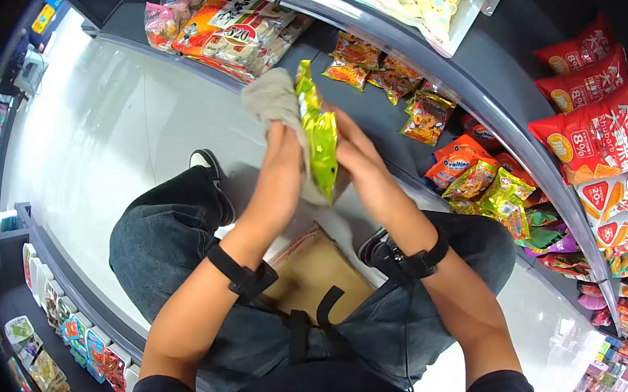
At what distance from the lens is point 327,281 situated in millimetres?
504

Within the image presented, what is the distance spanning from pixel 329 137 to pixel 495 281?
0.331 meters

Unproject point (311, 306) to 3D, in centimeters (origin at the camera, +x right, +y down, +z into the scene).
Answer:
(-1.0, 24.9, 50.5)

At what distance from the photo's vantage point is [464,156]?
0.504 m

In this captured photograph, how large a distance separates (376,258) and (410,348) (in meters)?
0.199

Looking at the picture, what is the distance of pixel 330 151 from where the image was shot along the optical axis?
0.802 ft

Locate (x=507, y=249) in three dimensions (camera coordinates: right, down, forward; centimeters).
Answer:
(30.1, 8.2, 28.1)

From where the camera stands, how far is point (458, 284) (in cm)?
24.4

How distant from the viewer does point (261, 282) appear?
1.013 feet

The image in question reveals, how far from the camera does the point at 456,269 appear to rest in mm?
247

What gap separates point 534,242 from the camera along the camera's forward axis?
20.20 inches

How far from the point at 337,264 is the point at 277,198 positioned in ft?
0.991

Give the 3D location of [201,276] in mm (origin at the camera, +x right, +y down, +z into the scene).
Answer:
(-130, 88, 241)

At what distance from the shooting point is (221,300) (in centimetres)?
24.6

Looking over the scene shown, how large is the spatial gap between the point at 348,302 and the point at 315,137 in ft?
1.335

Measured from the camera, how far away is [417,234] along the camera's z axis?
0.261 metres
